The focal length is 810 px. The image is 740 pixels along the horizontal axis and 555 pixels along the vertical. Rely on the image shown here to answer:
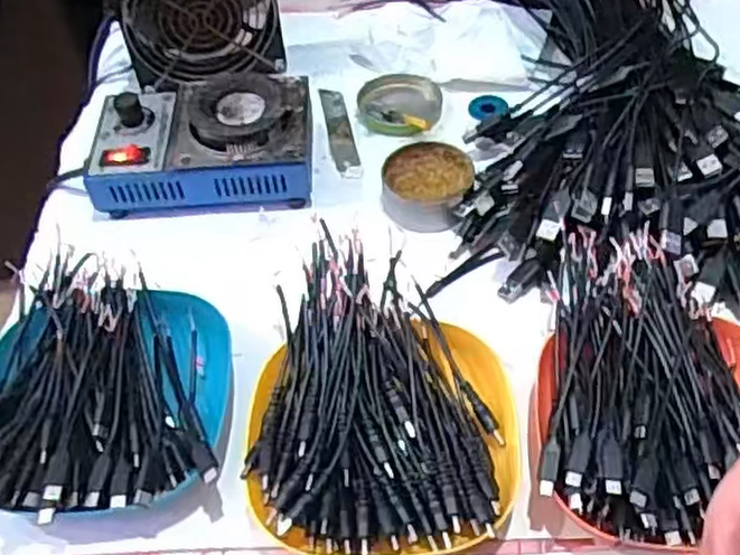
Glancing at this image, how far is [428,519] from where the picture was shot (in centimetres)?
39.5

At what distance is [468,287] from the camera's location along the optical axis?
20.29 inches

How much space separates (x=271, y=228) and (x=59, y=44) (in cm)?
46.2

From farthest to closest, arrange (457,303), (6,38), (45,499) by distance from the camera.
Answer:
(6,38) > (457,303) > (45,499)

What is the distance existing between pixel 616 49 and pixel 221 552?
0.42 metres

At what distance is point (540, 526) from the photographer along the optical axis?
41.4cm

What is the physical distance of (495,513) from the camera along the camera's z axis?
385 mm

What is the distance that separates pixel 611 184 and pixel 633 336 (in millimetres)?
106

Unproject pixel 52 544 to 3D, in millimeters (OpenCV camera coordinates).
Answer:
(-162, 137, 422)

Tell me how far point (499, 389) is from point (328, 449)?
10.0 cm

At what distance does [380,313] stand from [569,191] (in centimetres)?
14.6

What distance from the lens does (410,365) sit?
44.1 centimetres

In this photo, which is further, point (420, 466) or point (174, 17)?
point (174, 17)

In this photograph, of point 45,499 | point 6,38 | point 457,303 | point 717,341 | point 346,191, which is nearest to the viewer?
point 45,499

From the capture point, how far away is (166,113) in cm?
58.6

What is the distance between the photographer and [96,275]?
48.4cm

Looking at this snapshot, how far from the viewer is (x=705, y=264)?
0.48 meters

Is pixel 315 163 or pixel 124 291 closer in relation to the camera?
pixel 124 291

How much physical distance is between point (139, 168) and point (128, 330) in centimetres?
13.3

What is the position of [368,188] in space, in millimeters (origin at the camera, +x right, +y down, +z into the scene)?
(-1, -64, 583)

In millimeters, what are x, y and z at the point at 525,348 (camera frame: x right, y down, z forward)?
(93, 42, 478)

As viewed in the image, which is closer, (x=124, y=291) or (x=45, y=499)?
(x=45, y=499)

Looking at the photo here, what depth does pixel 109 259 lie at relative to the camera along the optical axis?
490 millimetres
